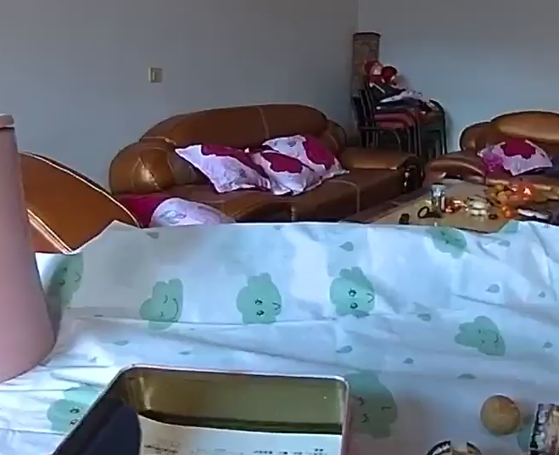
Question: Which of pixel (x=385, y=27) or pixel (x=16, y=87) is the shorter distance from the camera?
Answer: Pixel (x=16, y=87).

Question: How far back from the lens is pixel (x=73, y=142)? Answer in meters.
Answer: About 2.59 m.

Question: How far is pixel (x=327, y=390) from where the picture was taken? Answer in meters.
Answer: About 0.30 m.

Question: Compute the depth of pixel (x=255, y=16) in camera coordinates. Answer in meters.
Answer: About 3.63 m.

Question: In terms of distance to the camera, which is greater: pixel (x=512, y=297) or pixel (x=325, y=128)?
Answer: Pixel (x=325, y=128).

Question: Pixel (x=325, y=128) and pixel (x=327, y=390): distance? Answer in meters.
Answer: About 3.73 m.

